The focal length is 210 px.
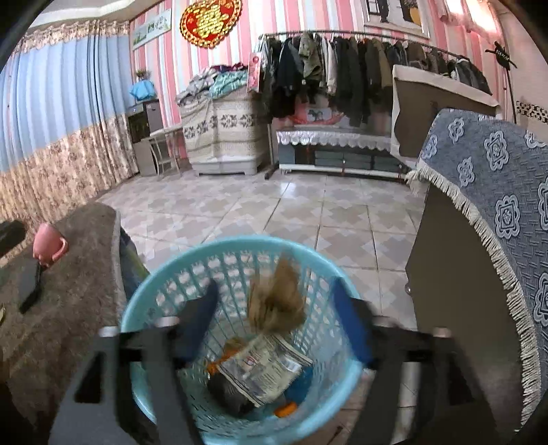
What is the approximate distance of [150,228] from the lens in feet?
4.312

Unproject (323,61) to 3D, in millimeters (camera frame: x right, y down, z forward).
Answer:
(371, -1256, 1234)

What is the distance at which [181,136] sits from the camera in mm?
2245

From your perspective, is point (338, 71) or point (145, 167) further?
point (145, 167)

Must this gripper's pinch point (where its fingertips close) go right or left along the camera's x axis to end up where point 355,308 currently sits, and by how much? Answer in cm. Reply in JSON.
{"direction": "right", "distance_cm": 3.5}

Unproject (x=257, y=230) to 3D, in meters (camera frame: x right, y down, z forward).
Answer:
(-0.099, 0.031, 1.198)

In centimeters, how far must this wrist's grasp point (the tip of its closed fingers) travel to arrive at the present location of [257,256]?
16.0

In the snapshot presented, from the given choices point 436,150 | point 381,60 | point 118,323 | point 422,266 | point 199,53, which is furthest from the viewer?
point 199,53

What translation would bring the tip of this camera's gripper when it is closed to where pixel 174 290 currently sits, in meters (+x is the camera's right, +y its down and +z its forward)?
(-0.135, 0.051, 0.122)

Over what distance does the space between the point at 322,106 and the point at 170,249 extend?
1.823 meters

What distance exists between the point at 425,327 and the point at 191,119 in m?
2.266

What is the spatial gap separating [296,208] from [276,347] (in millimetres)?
1139

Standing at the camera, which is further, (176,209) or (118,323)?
(176,209)

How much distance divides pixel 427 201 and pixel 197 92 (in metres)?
1.948

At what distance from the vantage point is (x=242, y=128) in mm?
1718

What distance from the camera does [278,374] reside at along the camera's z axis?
24.1cm

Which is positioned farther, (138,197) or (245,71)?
(138,197)

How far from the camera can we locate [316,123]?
190.7 cm

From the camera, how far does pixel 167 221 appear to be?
136.6cm

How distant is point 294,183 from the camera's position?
1.740m

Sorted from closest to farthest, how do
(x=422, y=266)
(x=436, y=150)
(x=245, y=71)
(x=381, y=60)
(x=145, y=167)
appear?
(x=436, y=150) < (x=422, y=266) < (x=381, y=60) < (x=245, y=71) < (x=145, y=167)

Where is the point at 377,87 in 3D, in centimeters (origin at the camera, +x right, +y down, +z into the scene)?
(77.2, -103.8, 120.5)

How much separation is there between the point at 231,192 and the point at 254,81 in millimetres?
951

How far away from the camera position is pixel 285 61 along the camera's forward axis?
4.228 ft

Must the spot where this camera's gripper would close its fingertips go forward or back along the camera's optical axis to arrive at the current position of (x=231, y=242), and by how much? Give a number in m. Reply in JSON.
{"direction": "forward", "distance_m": 0.148}

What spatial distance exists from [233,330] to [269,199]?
1240 millimetres

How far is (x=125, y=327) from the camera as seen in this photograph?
0.160 metres
